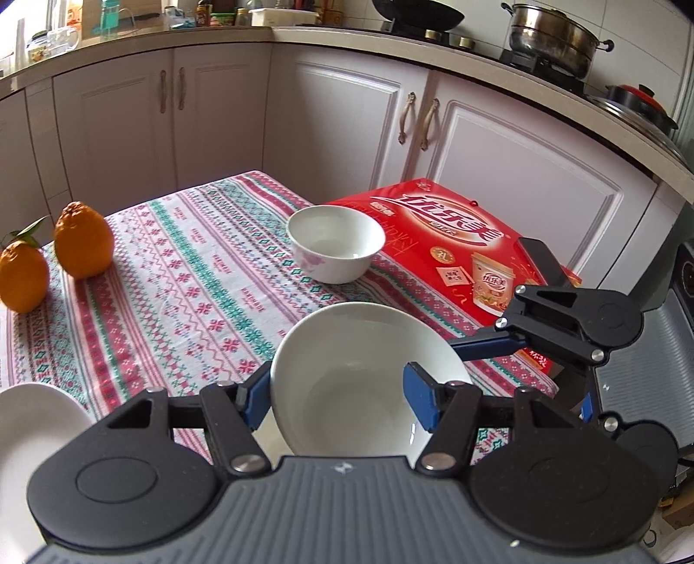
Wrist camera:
to get centred horizontally in the frame, the orange at pixel (83, 235) needs to go right.
Pushing the red drink box at pixel (466, 253) to the orange at pixel (83, 235) moves it, in depth from the camera, closer
from the camera's view, the orange at pixel (83, 235) is, relative to the red drink box at pixel (466, 253), on the left.
Since the white bowl at pixel (336, 241) won't move, the orange at pixel (83, 235) must go to the right in the image to meet it.
the depth move for the white bowl at pixel (336, 241) to reach the orange at pixel (83, 235), relative to the camera, is closer
